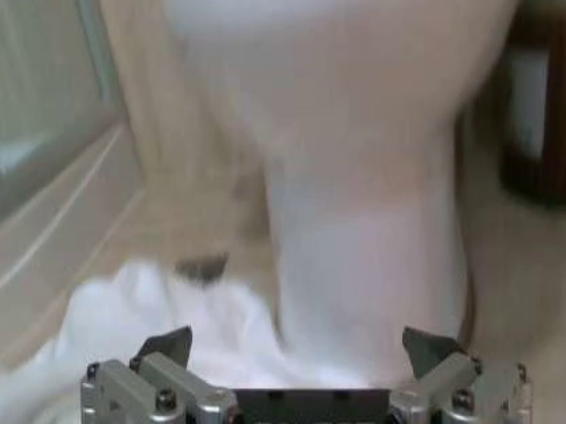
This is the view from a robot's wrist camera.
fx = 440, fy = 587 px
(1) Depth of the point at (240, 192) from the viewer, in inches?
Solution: approx. 39.0 in
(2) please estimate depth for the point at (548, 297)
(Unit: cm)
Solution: approx. 57.7 cm
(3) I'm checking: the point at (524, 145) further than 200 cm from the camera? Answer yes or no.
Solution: no
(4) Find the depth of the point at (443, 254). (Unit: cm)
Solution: approx. 51.4 cm
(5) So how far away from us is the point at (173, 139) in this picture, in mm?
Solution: approx. 1074 mm
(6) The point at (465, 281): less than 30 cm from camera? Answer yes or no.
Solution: no
